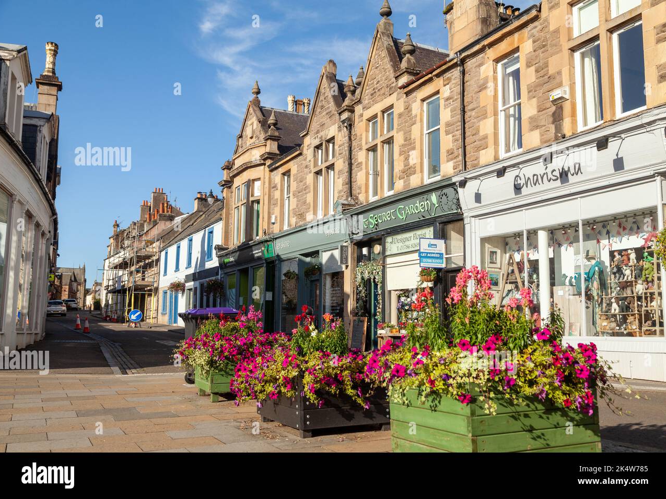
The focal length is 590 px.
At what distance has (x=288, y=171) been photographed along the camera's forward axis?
2497 centimetres

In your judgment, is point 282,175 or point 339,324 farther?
point 282,175

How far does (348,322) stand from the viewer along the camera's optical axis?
18.9 metres

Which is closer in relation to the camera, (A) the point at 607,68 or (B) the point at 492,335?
(B) the point at 492,335

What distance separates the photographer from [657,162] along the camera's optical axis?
1041 centimetres

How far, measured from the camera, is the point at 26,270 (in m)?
17.9

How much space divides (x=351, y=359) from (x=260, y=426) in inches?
57.5

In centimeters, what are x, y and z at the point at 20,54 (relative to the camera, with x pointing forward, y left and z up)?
(1592, 843, 527)

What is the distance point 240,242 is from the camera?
2864 centimetres

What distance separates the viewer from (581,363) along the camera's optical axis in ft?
14.0

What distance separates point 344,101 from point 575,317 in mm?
11708

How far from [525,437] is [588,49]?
10496mm

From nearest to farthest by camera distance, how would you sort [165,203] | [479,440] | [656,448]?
1. [479,440]
2. [656,448]
3. [165,203]

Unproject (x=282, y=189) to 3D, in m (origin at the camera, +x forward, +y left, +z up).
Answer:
(25.29, 2.17, 2.56)

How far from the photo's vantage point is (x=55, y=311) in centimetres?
5558

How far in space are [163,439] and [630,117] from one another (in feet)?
31.4

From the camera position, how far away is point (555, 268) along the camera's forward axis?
503 inches

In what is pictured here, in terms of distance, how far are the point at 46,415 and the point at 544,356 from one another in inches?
249

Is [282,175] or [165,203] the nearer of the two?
[282,175]

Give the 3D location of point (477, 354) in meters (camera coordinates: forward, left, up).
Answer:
(4.17, -1.02, -0.74)

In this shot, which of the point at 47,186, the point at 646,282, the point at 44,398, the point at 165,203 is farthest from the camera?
the point at 165,203

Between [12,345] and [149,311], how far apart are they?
37.5m

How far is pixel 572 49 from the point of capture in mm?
12344
